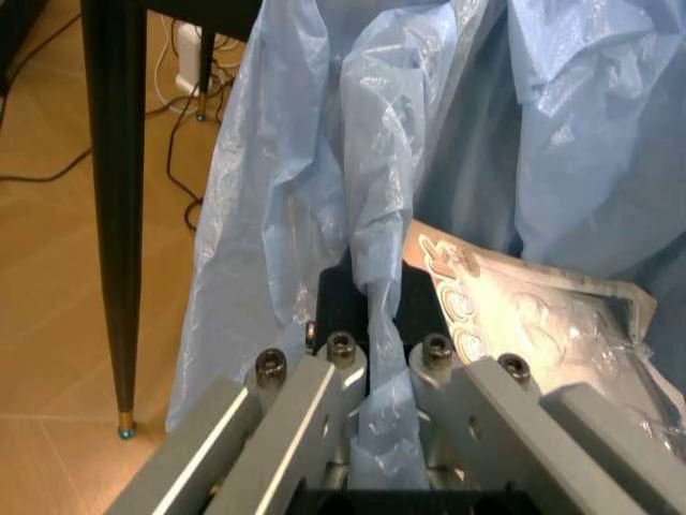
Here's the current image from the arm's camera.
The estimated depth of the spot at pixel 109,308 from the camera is 47.8 cm.
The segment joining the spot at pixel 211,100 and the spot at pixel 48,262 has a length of 62.9 cm.
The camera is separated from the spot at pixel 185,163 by 105.9 cm.
